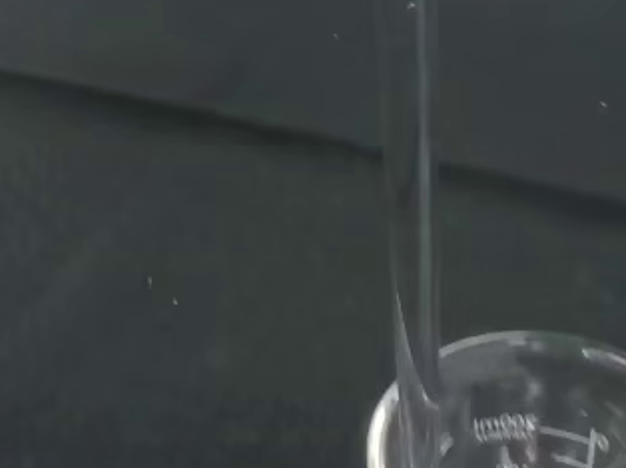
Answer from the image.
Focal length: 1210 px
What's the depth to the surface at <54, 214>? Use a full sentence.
From the viewpoint of this photo, the surface at <54, 214> is 17.8 inches away.
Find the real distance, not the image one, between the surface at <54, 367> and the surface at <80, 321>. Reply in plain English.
Straight-line distance, the surface at <54, 367> to the surface at <80, 321>: 0.9 inches.
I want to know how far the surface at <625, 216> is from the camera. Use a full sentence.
In this image, the depth of the surface at <625, 216> is roughly 17.1 inches.
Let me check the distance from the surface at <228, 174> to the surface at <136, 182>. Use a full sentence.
Measured in 3D, the distance from the surface at <228, 174> to the surface at <136, 182> is 1.4 inches.
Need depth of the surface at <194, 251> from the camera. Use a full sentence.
The distance between the camera and the surface at <194, 251> comes out to 17.0 inches.
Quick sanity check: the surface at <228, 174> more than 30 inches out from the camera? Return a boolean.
False
